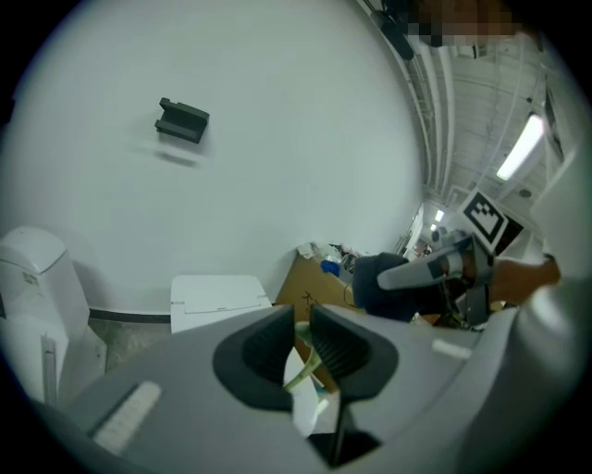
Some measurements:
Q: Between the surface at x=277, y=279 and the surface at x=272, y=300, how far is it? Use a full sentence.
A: Measured point to point, the surface at x=272, y=300 and the surface at x=277, y=279 are 252 millimeters apart.
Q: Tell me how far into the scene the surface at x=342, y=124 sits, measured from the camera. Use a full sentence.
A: Measured from the camera, the surface at x=342, y=124 is 683 millimeters away.
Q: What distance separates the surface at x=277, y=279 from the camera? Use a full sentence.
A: Measured from the camera, the surface at x=277, y=279 is 1028 millimeters away.
